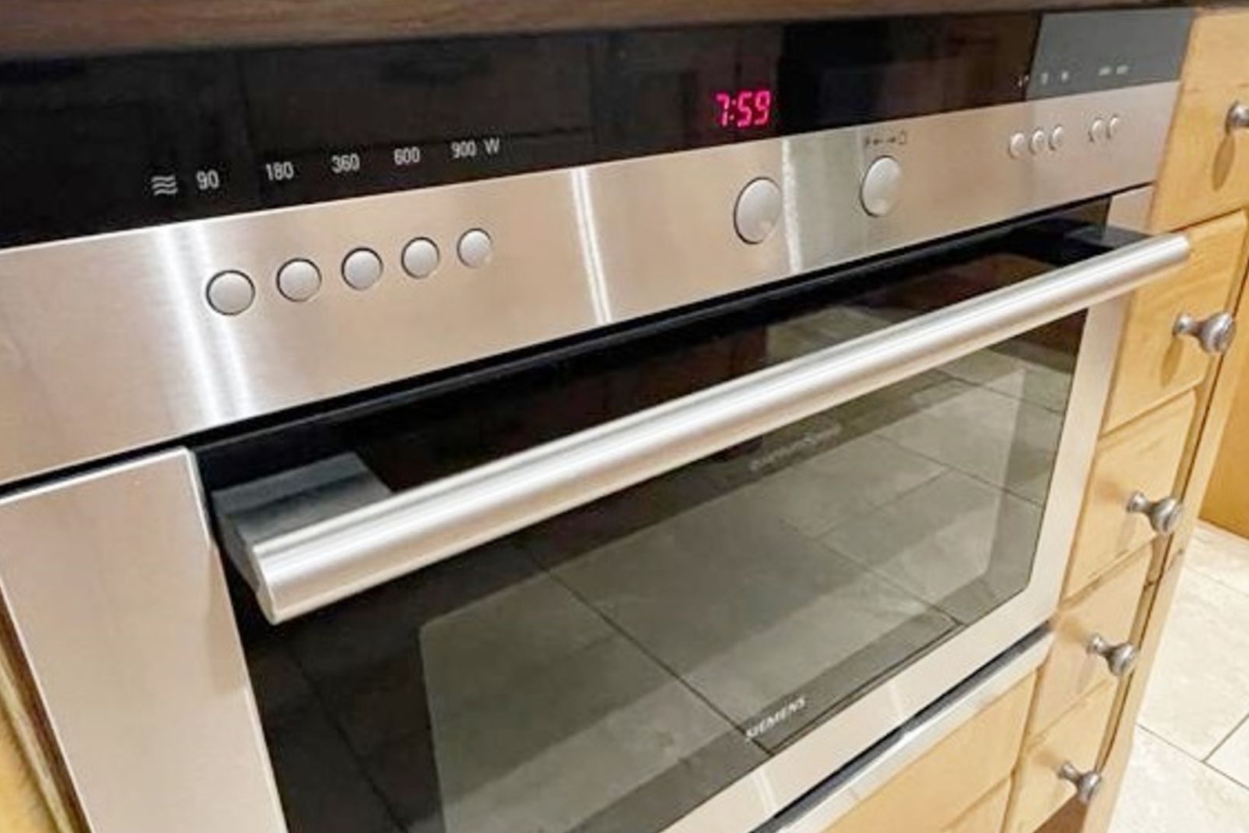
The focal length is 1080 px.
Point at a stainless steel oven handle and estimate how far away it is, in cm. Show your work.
Position in the image: (665, 436)
Opposite edges: (252, 586), (1182, 248)
Span in the image = sqrt((1182 - 252)^2 + (586 - 248)^2) = 990 px
Actual span ≈ 43.2 cm
Depth = focal length * actual span / span in the image = 1080 * 43.2 / 990 = 47.1 cm
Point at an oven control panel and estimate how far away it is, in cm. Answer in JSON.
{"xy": [420, 114], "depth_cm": 39.7}
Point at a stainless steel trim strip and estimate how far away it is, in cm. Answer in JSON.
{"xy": [541, 273], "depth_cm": 43.9}
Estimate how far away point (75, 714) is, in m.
0.41
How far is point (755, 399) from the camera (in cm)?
50.8
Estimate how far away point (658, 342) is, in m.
0.51
